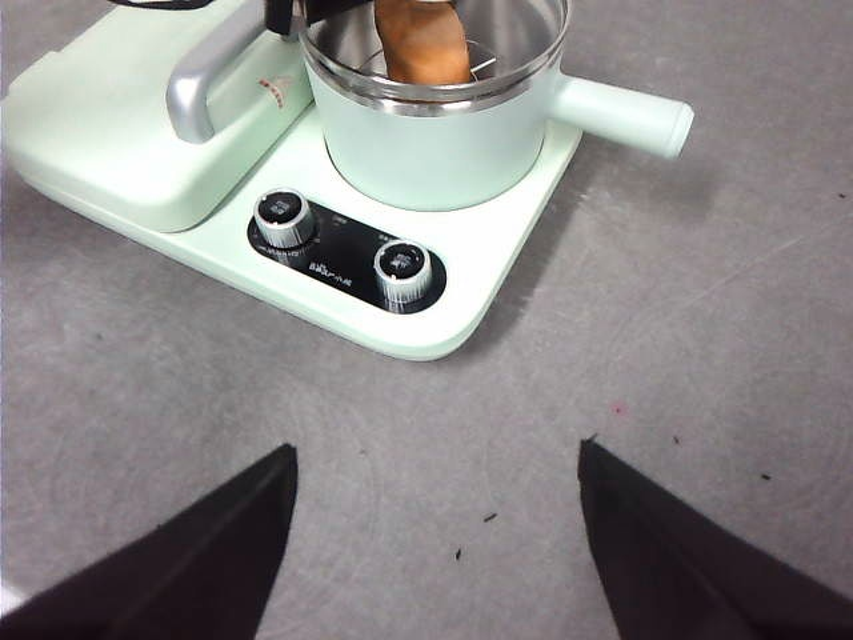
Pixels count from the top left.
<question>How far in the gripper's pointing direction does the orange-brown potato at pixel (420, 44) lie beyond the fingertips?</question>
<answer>Around 27.4 centimetres to go.</answer>
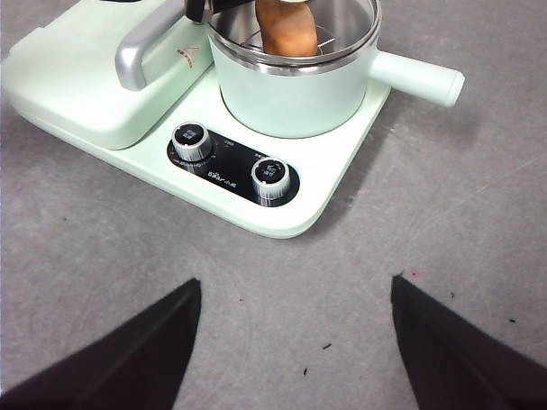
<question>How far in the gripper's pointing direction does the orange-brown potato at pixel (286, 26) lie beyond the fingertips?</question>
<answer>Around 27.5 centimetres to go.</answer>
